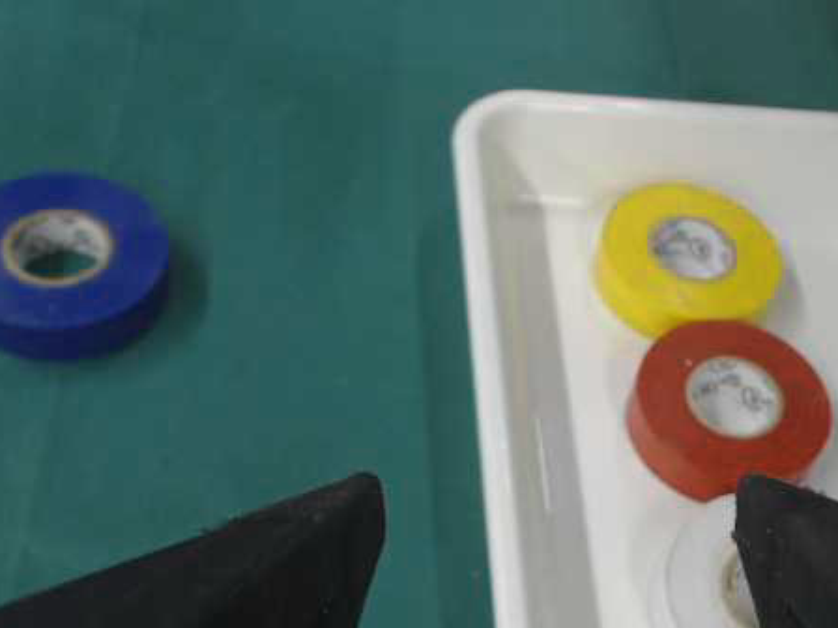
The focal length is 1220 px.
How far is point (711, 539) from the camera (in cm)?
40.1
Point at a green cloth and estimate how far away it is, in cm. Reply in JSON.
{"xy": [281, 129], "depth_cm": 49.8}
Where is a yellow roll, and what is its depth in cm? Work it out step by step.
Location: (685, 256)
Edges: (595, 272), (773, 237)
Size in the image = √((773 − 595)² + (272 − 237)²) = 181 px
True size ≈ 7.5 cm
Depth = focal length × true size / size in the image = 1220 × 7.5 / 181 = 50.6 cm
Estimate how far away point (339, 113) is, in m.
0.510
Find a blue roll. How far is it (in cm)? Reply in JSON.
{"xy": [86, 313], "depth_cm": 40.9}
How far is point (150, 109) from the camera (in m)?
0.491
